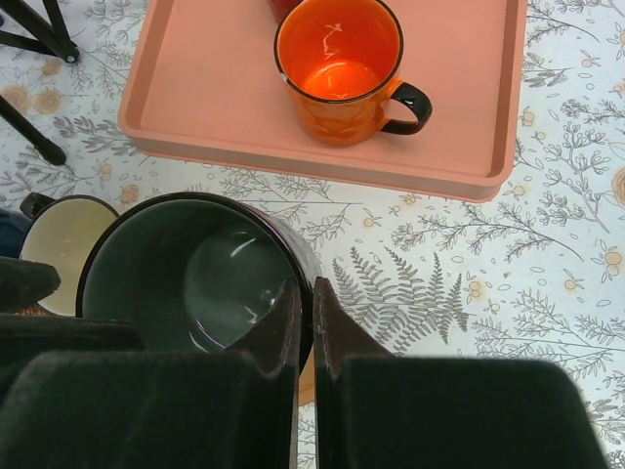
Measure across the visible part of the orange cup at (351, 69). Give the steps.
Physical size ≈ 8.1 cm
Opposite edges: (290, 94), (403, 49)
Size in pixels = sqrt((403 - 290)^2 + (94 - 49)^2) = 122 px
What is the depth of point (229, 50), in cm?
36.8
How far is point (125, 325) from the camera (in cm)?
13.0
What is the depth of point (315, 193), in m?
0.35
